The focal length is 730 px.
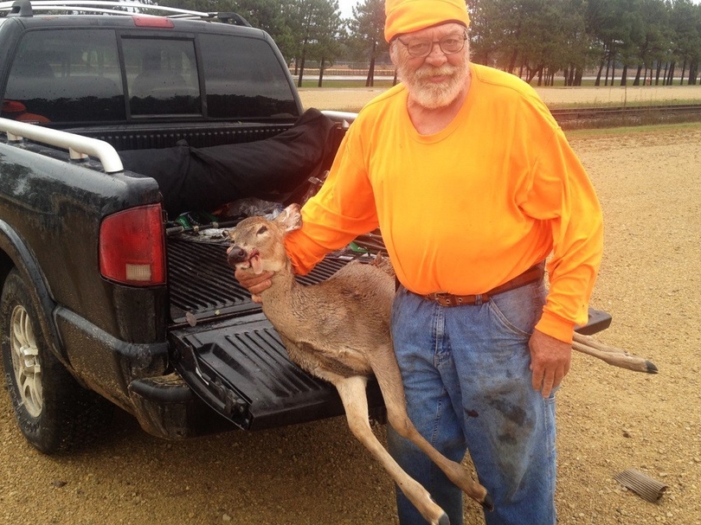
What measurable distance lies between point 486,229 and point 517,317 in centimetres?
34

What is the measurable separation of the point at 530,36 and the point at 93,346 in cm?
6938

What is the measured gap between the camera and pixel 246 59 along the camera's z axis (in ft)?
17.7

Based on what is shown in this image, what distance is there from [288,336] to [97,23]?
286 centimetres

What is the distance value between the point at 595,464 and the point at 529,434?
163 cm

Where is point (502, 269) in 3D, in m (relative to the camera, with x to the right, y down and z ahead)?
(0.52, 0.02, 2.50)

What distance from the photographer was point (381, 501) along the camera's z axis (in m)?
3.65

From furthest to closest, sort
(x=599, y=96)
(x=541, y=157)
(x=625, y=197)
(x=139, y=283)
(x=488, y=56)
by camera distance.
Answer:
(x=488, y=56), (x=599, y=96), (x=625, y=197), (x=139, y=283), (x=541, y=157)

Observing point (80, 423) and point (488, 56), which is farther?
point (488, 56)

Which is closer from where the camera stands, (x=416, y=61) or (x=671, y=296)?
(x=416, y=61)

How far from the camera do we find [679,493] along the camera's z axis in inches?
145

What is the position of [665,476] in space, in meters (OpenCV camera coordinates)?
(1.65, 1.12, 3.82)

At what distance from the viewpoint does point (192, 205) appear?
4.59m

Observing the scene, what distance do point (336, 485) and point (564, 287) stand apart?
1.89m

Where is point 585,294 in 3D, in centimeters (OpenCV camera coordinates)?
(78, 11, 241)

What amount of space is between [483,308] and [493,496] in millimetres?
719

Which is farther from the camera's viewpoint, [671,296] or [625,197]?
[625,197]

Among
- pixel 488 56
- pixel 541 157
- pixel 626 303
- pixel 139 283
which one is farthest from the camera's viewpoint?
pixel 488 56

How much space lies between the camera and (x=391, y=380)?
2.89m

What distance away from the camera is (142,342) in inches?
120

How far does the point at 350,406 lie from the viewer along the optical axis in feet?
9.28

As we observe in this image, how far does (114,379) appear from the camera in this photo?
3.09 m

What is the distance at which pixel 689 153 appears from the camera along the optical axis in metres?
16.6
